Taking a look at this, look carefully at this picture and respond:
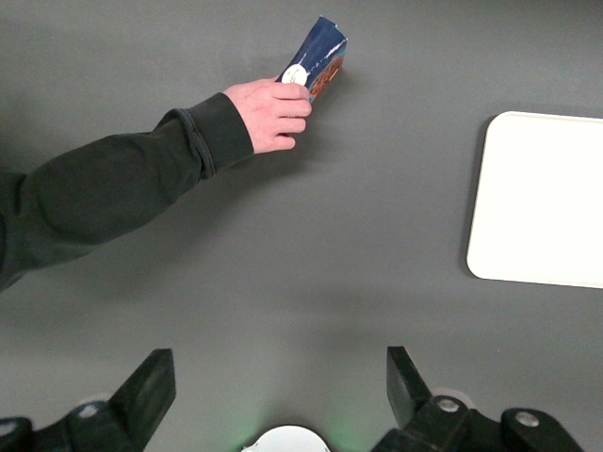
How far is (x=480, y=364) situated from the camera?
24.39 inches

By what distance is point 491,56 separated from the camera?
0.47 m

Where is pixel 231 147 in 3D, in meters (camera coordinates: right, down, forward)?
(-0.073, -0.084, 0.365)

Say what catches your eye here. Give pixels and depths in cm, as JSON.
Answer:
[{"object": "cookie box", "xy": [319, 58], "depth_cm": 39.2}]

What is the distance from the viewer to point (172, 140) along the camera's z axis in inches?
13.16

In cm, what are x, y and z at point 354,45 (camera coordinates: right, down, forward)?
(6.4, -23.4, 45.9)

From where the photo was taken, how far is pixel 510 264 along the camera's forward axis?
55.9 centimetres

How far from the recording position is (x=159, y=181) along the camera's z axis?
325 mm

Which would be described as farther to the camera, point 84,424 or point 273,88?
point 273,88

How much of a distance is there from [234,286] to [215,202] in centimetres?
14.1

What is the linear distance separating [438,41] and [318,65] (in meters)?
0.18

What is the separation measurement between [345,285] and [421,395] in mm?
473

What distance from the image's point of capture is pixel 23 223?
29.5 centimetres

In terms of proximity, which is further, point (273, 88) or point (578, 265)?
point (578, 265)

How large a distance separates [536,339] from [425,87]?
0.45 metres

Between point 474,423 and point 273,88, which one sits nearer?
point 474,423

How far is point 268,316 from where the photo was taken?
602mm

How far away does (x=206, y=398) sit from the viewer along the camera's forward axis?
654 mm
